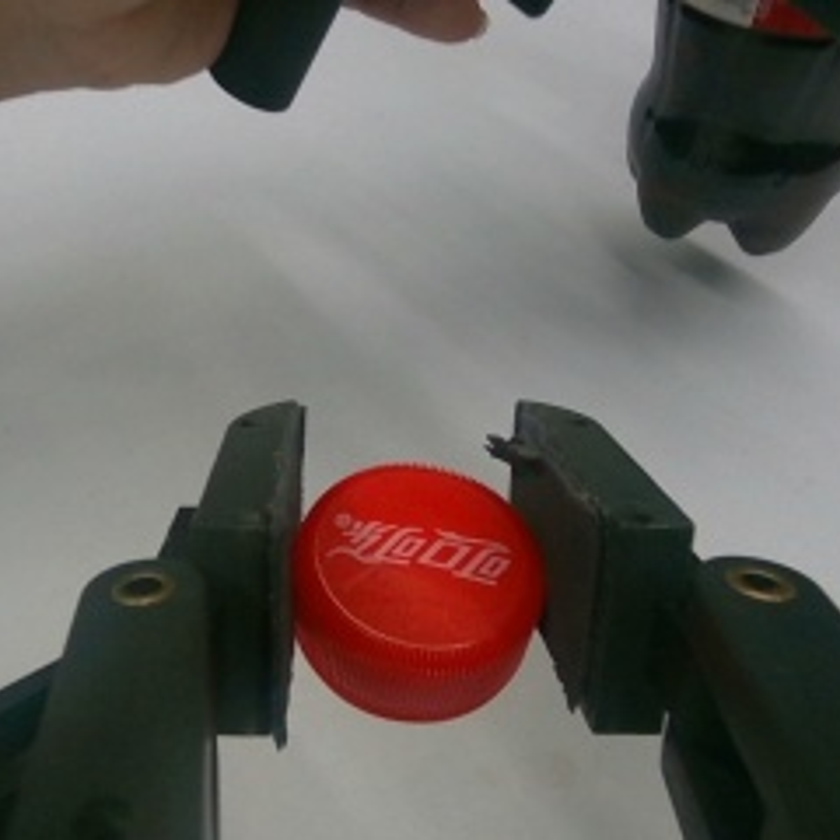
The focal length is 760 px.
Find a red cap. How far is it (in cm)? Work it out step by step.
Location: (418, 575)
Edge pixels: (420, 467), (420, 719)
Apparent size = 719 - 467 = 252 px
Real size ≈ 2.7 cm
Distance = focal length * real size / apparent size = 760 * 2.7 / 252 = 8.1 cm
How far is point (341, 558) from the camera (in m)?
0.078
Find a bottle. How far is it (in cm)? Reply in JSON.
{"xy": [771, 75], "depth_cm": 17.6}
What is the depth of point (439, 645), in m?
0.073
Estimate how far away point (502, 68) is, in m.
0.337
